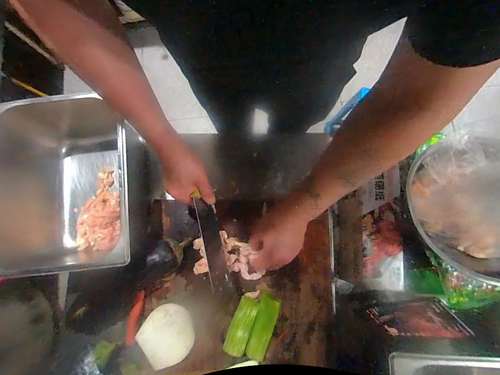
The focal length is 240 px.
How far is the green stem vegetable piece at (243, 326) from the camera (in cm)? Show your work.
Endpoints: (250, 296), (231, 356)
Actual size ≈ 12.1 cm
Size in the image = sqrt((250 - 231)^2 + (356 - 296)^2) = 63 px
Depth = focal length * actual size / size in the image = 240 * 12.1 / 63 = 46.1 cm
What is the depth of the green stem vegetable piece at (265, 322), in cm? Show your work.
Endpoints: (271, 295), (253, 359)
Actual size ≈ 12.9 cm
Size in the image = sqrt((271 - 253)^2 + (359 - 295)^2) = 66 px
Depth = focal length * actual size / size in the image = 240 * 12.9 / 66 = 46.9 cm
